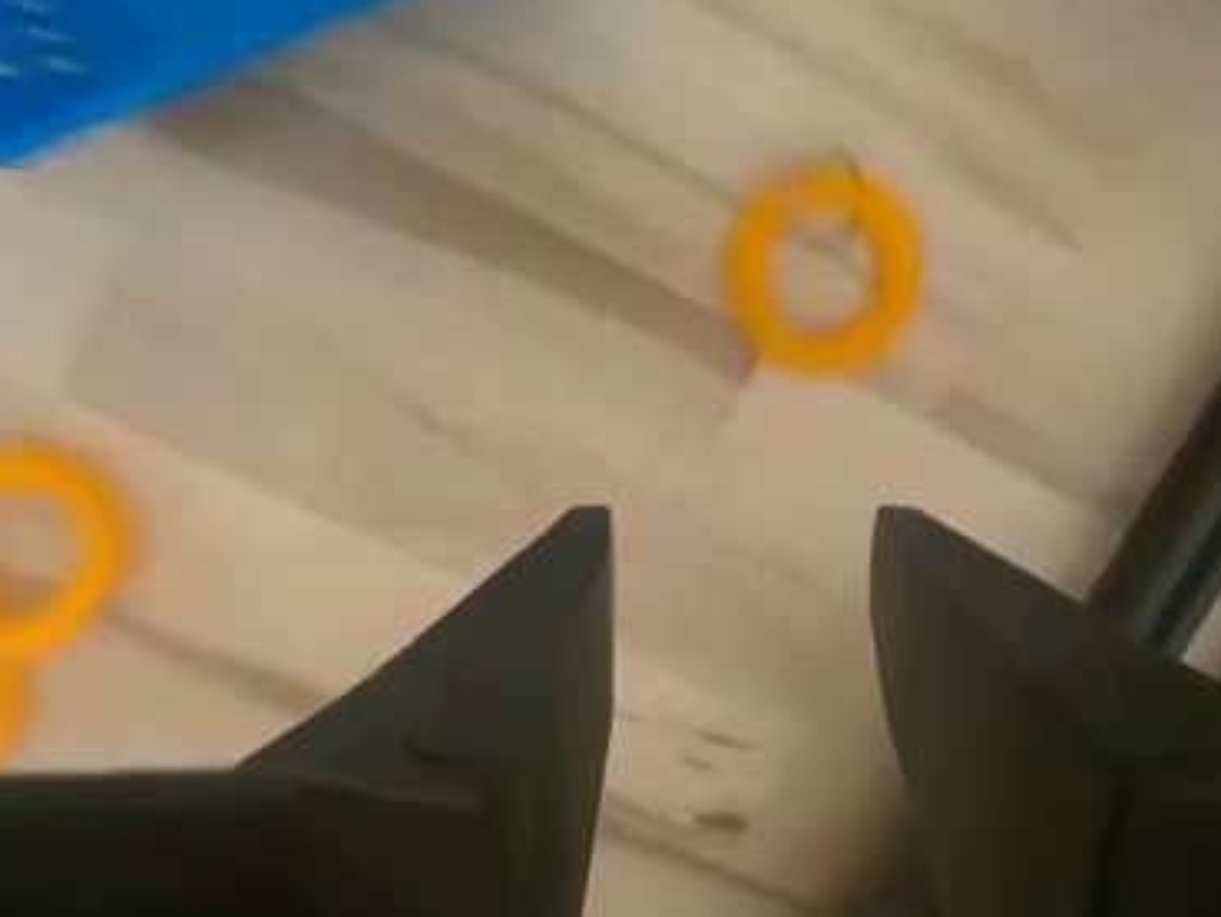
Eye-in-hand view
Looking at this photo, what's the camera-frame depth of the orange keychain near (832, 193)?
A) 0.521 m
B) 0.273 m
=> B
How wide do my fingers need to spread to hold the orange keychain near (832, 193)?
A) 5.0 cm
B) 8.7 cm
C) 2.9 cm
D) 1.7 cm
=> A
